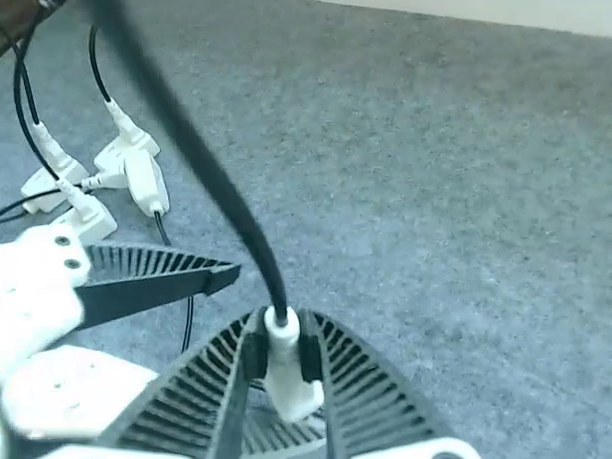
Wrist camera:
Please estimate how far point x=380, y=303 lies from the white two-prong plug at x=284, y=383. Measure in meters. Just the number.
0.156
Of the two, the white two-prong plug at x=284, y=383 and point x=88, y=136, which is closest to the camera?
white two-prong plug at x=284, y=383
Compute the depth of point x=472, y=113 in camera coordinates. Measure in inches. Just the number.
13.7
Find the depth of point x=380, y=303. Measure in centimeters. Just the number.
27.6
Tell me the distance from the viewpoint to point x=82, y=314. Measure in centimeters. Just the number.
13.9
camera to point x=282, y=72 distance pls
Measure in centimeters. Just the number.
42.4
